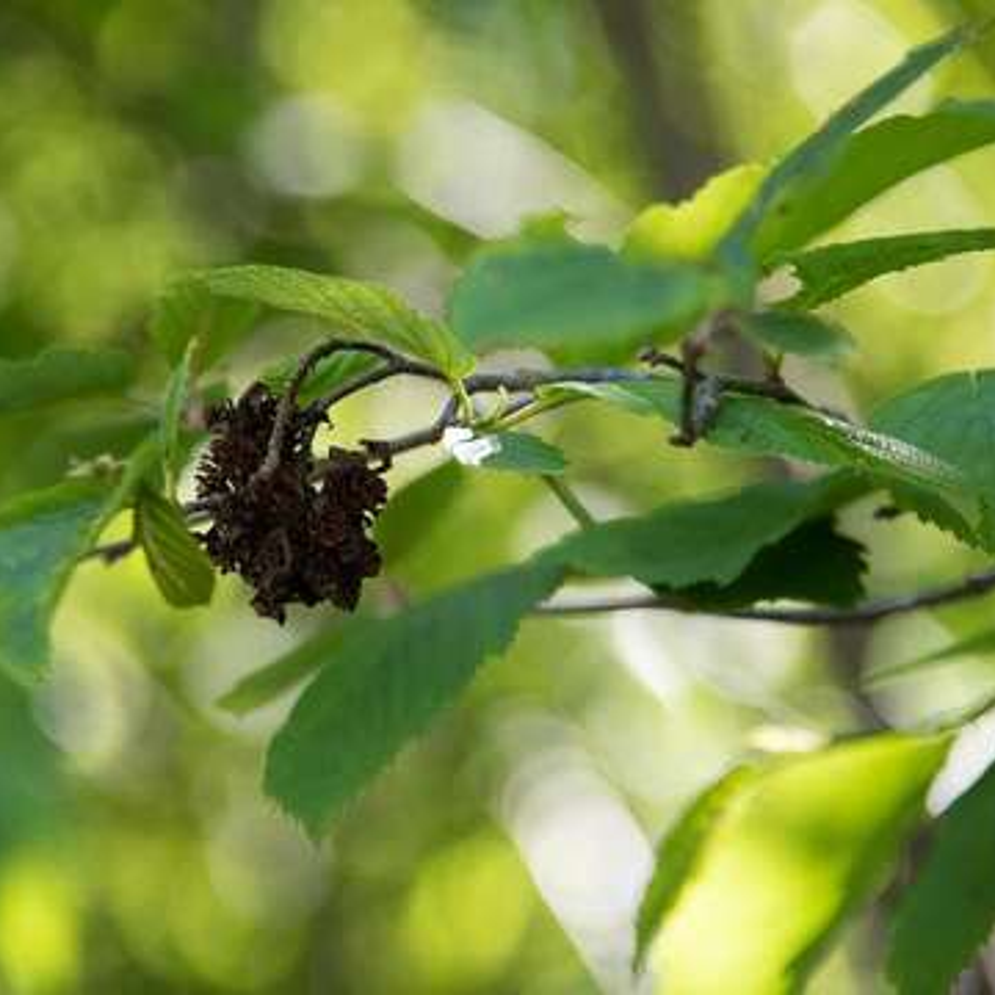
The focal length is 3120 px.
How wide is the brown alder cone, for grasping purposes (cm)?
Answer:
1.8
